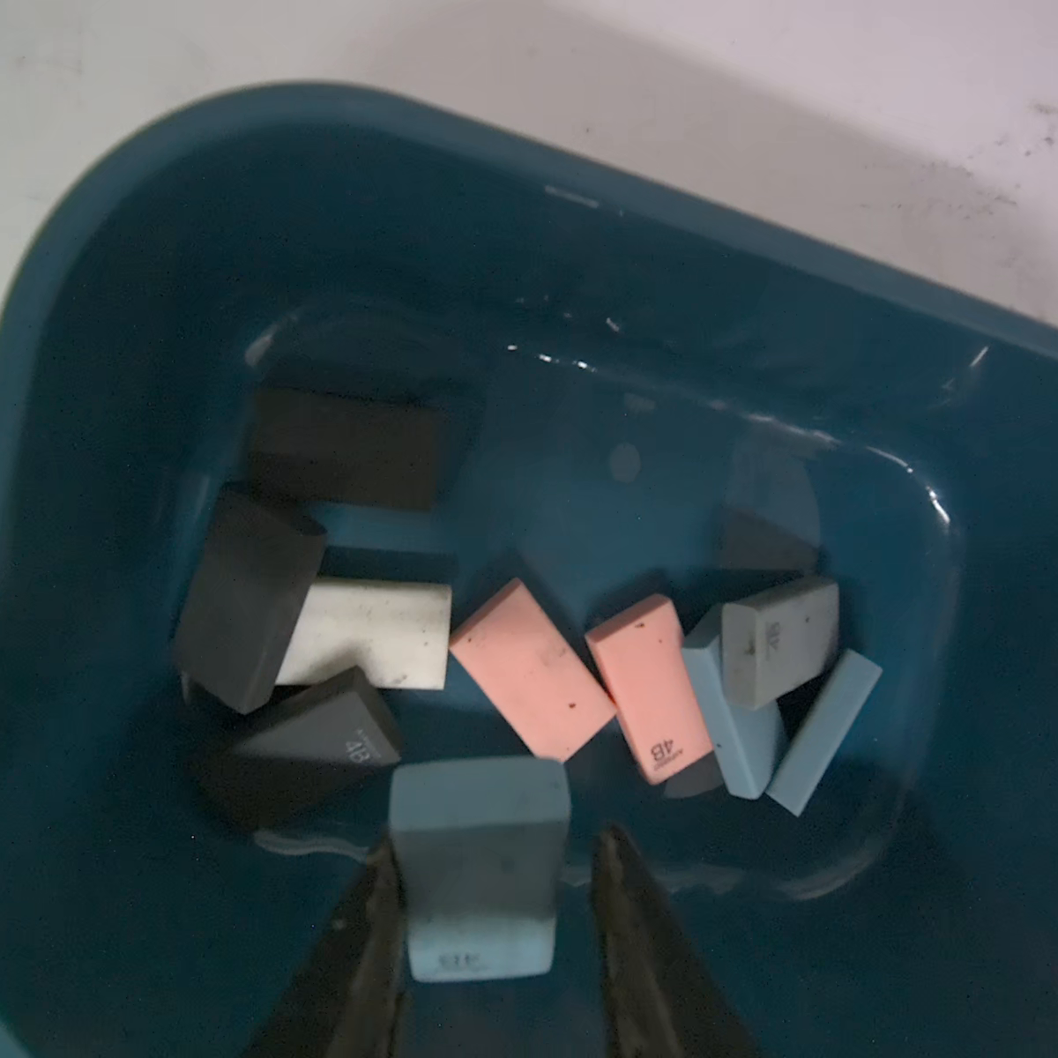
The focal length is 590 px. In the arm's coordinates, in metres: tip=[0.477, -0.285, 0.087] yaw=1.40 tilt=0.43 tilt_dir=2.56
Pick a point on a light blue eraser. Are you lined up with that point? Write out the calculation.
Light blue eraser: pixel (479, 868)
Where the gripper would land: (506, 857)
Gap right in the image ≈ -0.006 m
Gap up in the image ≈ 0.005 m
Image right, in the arm's axes = (cos(yaw), sin(yaw)) = (cos(1.40), sin(1.40)) = (0.170, 0.985)
Image up, in the arm's axes = (-sin(yaw), cos(yaw)) = (-0.985, 0.170)
Move = gap right × image right + gap up × image up = -0.006 × (0.170, 0.985) + 0.005 × (-0.985, 0.170) = (-0.006, -0.005) m
Goal = tip + move = (0.477, -0.285) + (-0.006, -0.005) = (0.471, -0.290) m
Length of the move = √((-0.006)² + (-0.005)²) = 0.008 m
Lined up (within 0.02 m)? 0.008 < 0.02, so yes
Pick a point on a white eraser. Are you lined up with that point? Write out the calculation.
White eraser: pixel (373, 646)
Where the gripper would land: (506, 857)
Gap right in the image ≈ -0.023 m
Gap up in the image ≈ 0.017 m
Image right, in the arm's axes = (cos(yaw), sin(yaw)) = (cos(1.40), sin(1.40)) = (0.170, 0.985)
Image up, in the arm's axes = (-sin(yaw), cos(yaw)) = (-0.985, 0.170)
Move = gap right × image right + gap up × image up = -0.023 × (0.170, 0.985) + 0.017 × (-0.985, 0.170) = (-0.021, -0.020) m
Goal = tip + move = (0.477, -0.285) + (-0.021, -0.020) = (0.456, -0.305) m
Length of the move = √((-0.021)² + (-0.020)²) = 0.029 m
Lined up (within 0.02 m)? 0.029 ≥ 0.02, so no
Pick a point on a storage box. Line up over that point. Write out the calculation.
Storage box: pixel (1043, 640)
Where the gripper would land: (506, 857)
Gap right in the image ≈ 0.155 m
Gap up in the image ≈ 0.014 m
Image right, in the arm's axes = (cos(yaw), sin(yaw)) = (cos(1.40), sin(1.40)) = (0.170, 0.985)
Image up, in the arm's axes = (-sin(yaw), cos(yaw)) = (-0.985, 0.170)
Move = gap right × image right + gap up × image up = 0.155 × (0.170, 0.985) + 0.014 × (-0.985, 0.170) = (0.013, 0.155) m
Goal = tip + move = (0.477, -0.285) + (0.013, 0.155) = (0.490, -0.130) m
Length of the move = √(0.013² + 0.155²) = 0.156 m
Lined up before the move (within 0.02 m)? 0.156 ≥ 0.02, so no
